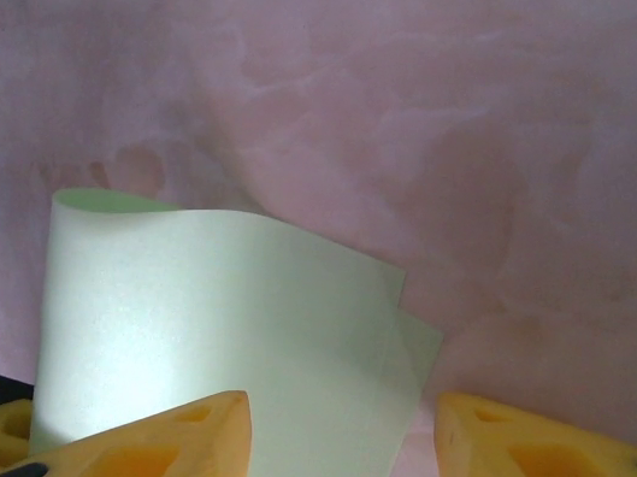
Tell me the distance from the viewpoint to the point at column 623, row 210.
The point at column 623, row 210 appears at a camera distance of 70 millimeters.
The point at column 143, row 136 is how far from the camera?
From the viewpoint of this photo, the point at column 143, row 136 is 140 millimeters away.
The point at column 52, row 418 is less than 50 millimeters from camera, true? Yes or no?
No
what's the gap in depth from the point at column 277, row 78 to the point at column 93, row 28
The offset in depth of the point at column 93, row 28 relative to the point at column 277, row 78 is 41 millimeters.
Depth to the point at column 384, row 393, please.
The point at column 384, row 393 lies at roughly 101 millimeters from the camera.
